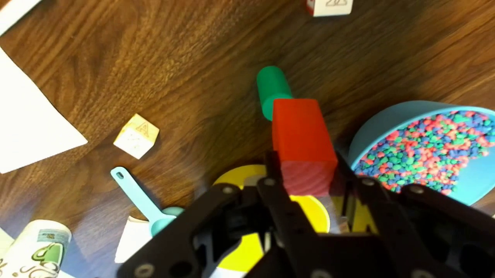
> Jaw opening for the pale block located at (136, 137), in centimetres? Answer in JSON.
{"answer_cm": 3.5}
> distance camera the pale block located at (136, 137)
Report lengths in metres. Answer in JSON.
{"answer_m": 0.293}
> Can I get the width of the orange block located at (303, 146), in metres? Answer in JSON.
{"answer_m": 0.030}
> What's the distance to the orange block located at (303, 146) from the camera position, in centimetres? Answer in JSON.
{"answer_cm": 15.1}
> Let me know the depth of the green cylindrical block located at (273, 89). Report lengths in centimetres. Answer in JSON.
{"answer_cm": 24.2}
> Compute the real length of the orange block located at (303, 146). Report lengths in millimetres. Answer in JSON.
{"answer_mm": 63}
